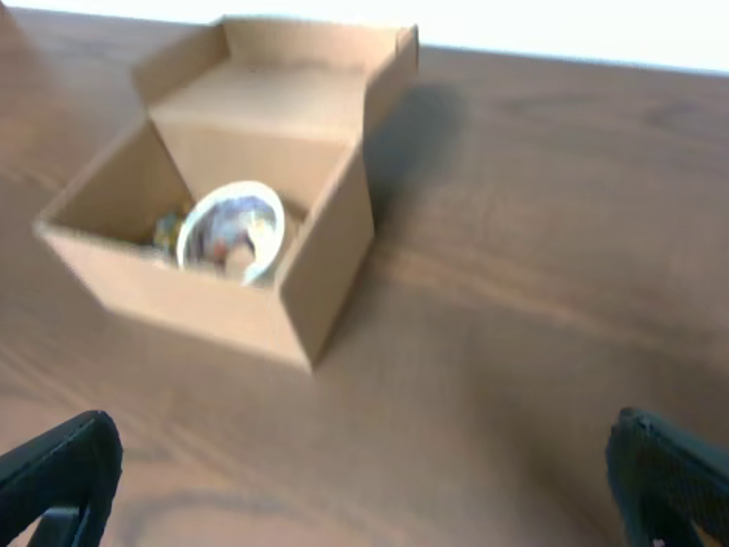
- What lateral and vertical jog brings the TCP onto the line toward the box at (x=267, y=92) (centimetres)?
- 7.6 cm left; 3.1 cm up
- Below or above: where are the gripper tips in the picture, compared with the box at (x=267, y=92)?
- below
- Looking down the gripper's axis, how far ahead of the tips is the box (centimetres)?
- 35.4 cm
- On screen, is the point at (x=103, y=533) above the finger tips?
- no
